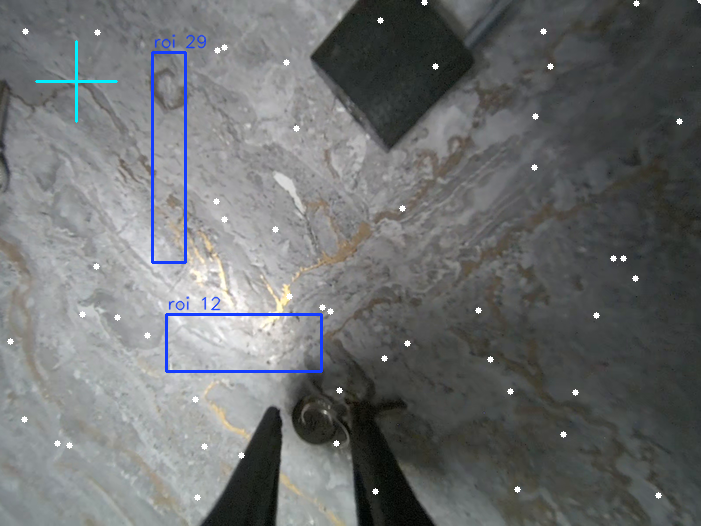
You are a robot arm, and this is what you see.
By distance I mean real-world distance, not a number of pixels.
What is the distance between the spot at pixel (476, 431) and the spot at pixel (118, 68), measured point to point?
16.2 centimeters

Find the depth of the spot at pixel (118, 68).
8.8 centimeters

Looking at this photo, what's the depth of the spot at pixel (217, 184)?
9.3 centimeters

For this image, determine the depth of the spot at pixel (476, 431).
10.1 centimeters

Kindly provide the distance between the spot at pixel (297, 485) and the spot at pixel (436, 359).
6.7 centimeters

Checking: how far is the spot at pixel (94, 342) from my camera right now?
10.5 centimeters

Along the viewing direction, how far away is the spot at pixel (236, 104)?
8.9 centimeters

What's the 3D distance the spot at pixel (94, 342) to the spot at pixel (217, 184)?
7.8 centimeters

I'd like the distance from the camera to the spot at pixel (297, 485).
10.8 centimeters

